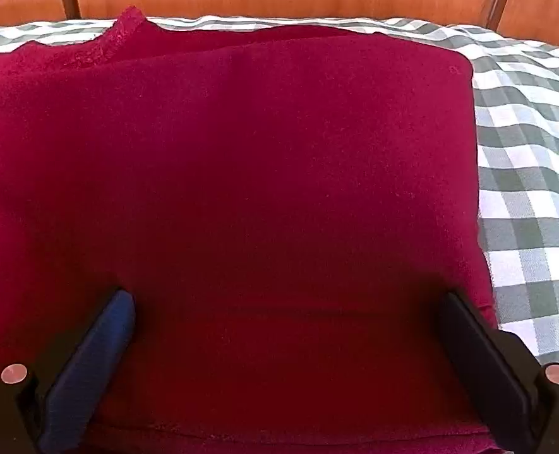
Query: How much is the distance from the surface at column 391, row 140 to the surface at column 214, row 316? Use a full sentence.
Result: As the crow flies, the surface at column 391, row 140 to the surface at column 214, row 316 is 8.6 cm.
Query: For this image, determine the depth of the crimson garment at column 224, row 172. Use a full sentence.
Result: From the viewpoint of this photo, the crimson garment at column 224, row 172 is 13.4 cm away.
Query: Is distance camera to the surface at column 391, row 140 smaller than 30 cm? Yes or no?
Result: yes
